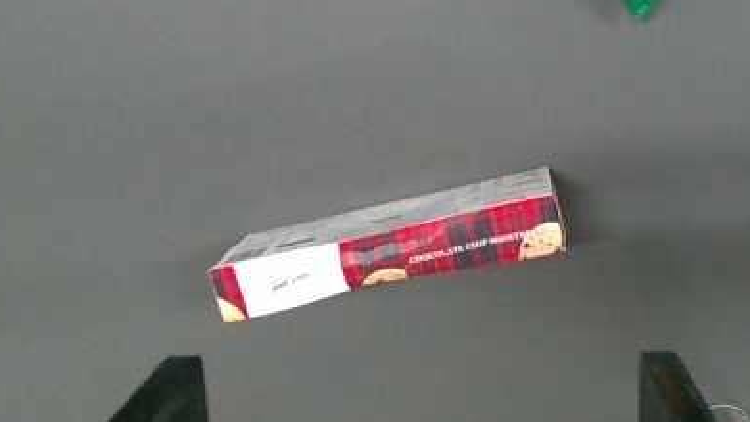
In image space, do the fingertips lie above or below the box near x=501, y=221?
below
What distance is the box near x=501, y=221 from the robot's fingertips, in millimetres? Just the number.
314
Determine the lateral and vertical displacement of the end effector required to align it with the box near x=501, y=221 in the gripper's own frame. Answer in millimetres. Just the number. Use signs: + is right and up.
[33, -65]
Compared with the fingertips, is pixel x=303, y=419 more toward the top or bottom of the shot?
bottom
